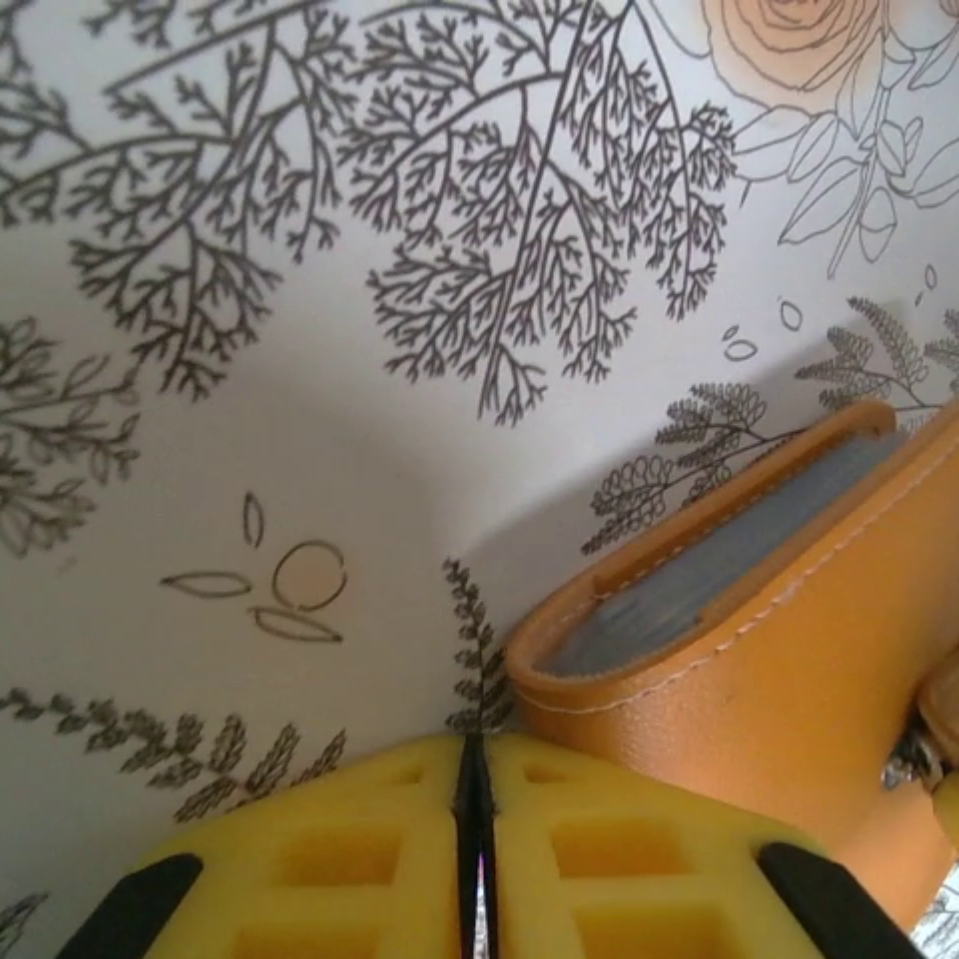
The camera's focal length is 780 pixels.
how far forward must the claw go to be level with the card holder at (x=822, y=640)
7 mm
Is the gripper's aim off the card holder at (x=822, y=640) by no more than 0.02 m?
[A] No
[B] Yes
[A]
